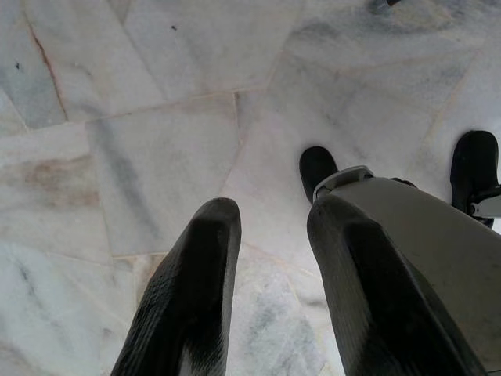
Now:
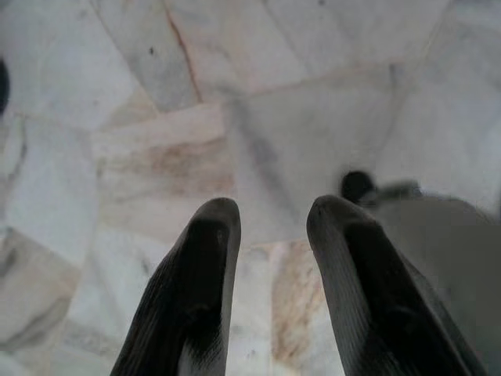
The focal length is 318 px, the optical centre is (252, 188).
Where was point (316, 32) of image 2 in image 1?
[170, 57]
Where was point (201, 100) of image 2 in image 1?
[67, 118]
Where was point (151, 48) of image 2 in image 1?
[17, 62]
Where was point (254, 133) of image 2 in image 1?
[116, 152]
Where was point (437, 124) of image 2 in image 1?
[278, 152]
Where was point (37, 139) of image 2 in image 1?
out of view
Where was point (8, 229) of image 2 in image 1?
out of view
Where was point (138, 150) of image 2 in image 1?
[11, 163]
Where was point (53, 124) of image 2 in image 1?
out of view
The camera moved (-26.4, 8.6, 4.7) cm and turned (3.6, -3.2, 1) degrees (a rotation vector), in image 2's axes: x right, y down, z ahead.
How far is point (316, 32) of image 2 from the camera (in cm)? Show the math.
In image 1: (170, 57)
Lens distortion: small
Without the rotation = (170, 57) rotated by (-3.6, 3.2, -1) degrees = (188, 83)
Shift in x = 188 − 316 = -128 px
Pixels from centre = 188 − 252 = -64 px
Depth = (focal length × move right − pixels from centre × move ahead) / shift = (318 × (-26.4) − (-64) × 4.7) / (-128) = (-8395.2 − (-300.8)) / (-128) = -8094.4 / (-128) = 63.2 cm
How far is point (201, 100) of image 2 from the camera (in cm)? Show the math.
In image 1: (67, 118)
Lens distortion: small
Without the rotation = (67, 118) rotated by (-3.6, 3.2, -1) degrees = (91, 143)
Shift in x = 91 − 201 = -110 px
Pixels from centre = 91 − 252 = -161 px
Depth = (focal length × move right − pixels from centre × move ahead) / shift = (318 × (-26.4) − (-161) × 4.7) / (-110) = (-8395.2 − (-756.7)) / (-110) = -7638.5 / (-110) = 69.4 cm
